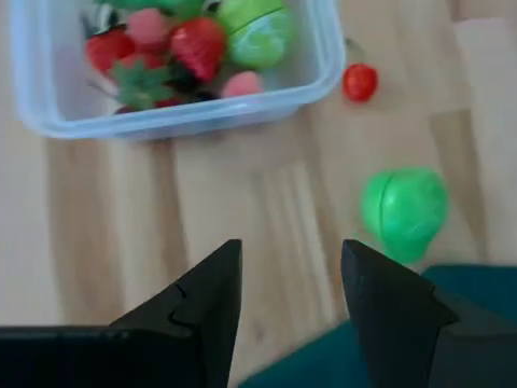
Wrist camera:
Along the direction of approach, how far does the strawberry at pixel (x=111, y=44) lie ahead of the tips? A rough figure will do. About 16 centimeters, forward only.
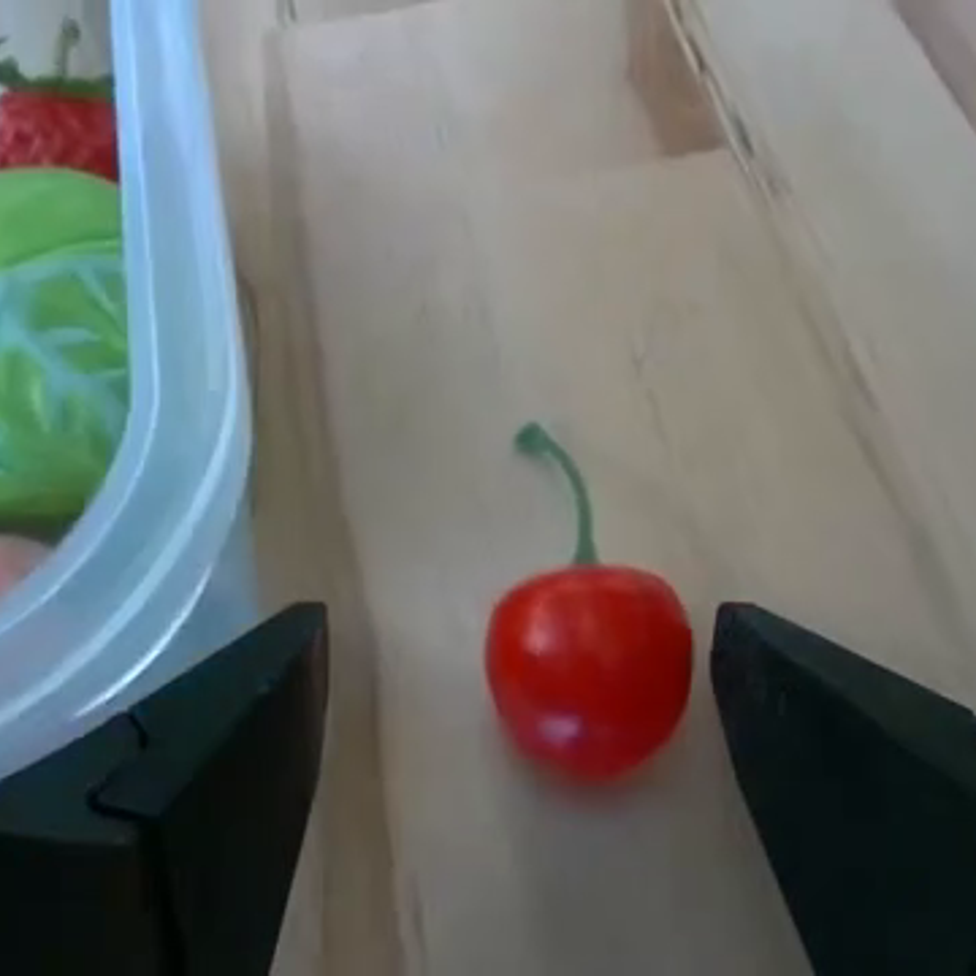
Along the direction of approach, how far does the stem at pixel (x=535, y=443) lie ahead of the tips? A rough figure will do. About 4 centimeters, forward only.
